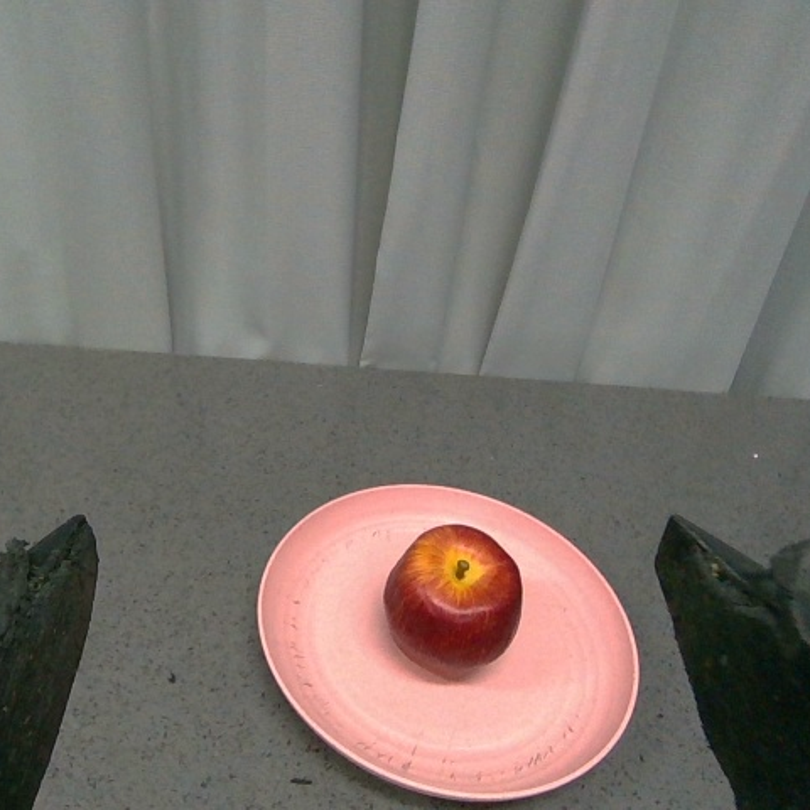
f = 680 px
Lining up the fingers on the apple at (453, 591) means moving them 7.0 centimetres to the right and 20.2 centimetres down.
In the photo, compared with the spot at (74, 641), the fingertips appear higher.
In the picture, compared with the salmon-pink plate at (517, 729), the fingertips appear higher.
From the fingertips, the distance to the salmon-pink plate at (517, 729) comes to 33.1 centimetres.
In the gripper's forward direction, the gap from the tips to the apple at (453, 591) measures 19.3 centimetres.
